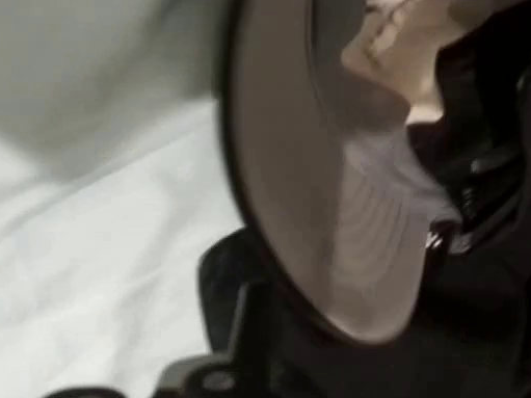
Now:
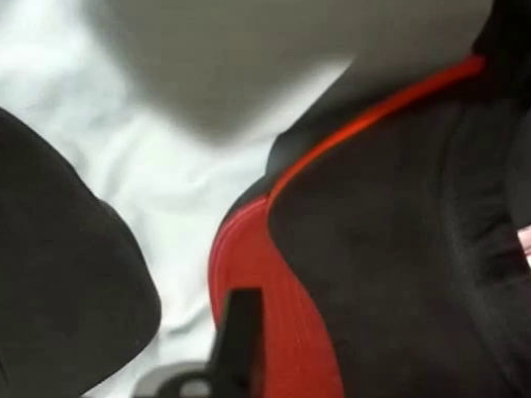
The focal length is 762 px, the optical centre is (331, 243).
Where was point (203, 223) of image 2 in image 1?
out of view
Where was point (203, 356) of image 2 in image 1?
out of view
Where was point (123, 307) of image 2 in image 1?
out of view
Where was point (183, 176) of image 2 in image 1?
out of view
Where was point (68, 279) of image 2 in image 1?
out of view
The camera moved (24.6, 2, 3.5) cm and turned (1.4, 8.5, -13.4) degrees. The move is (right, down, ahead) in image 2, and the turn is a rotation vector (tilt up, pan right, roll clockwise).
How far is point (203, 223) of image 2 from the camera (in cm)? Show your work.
Same point in image 1: out of view, so can't triangulate
Estimated depth ~ 33.6 cm
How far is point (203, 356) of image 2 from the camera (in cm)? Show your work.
Same point in image 1: out of view, so can't triangulate
Estimated depth ~ 36.9 cm
